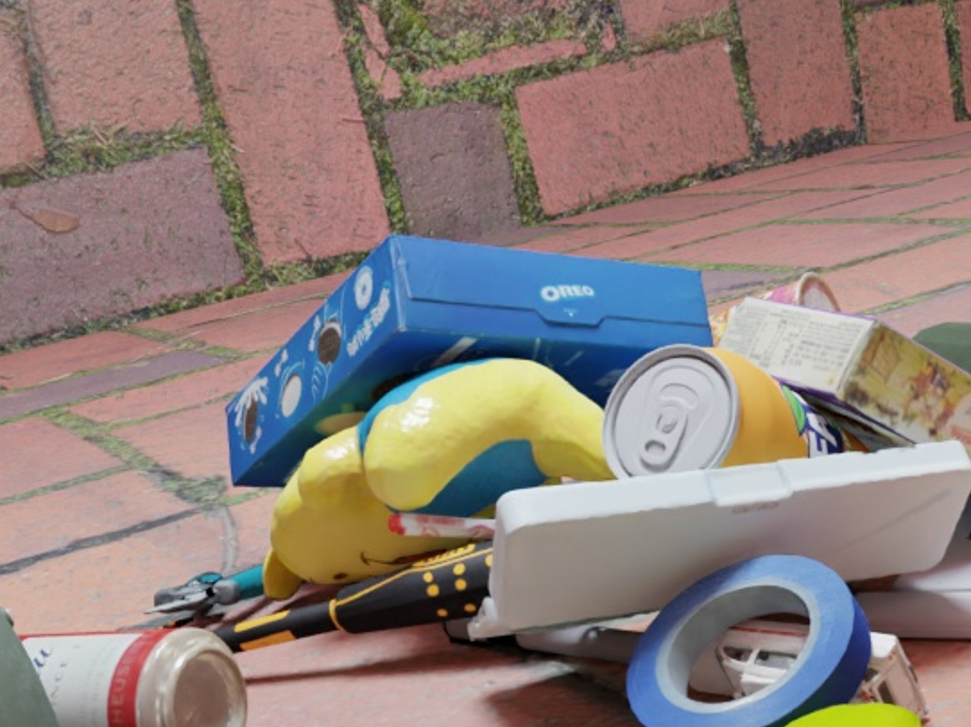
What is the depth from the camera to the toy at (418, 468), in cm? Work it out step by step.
Edge pixels: (263, 564), (601, 416)
True span parallel to the image plane ≈ 19.6 cm
Span in the image = sqrt((601 - 263)^2 + (564 - 416)^2) = 369 px
Focal length ≈ 1640 px
Depth = focal length * true span / span in the image = 1640 * 19.6 / 369 = 87.1 cm
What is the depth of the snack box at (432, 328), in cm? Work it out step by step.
Edge pixels: (226, 405), (703, 282)
True span parallel to the image plane ≈ 28.1 cm
Span in the image = sqrt((703 - 226)^2 + (405 - 282)^2) = 493 px
Depth = focal length * true span / span in the image = 1640 * 28.1 / 493 = 93.5 cm
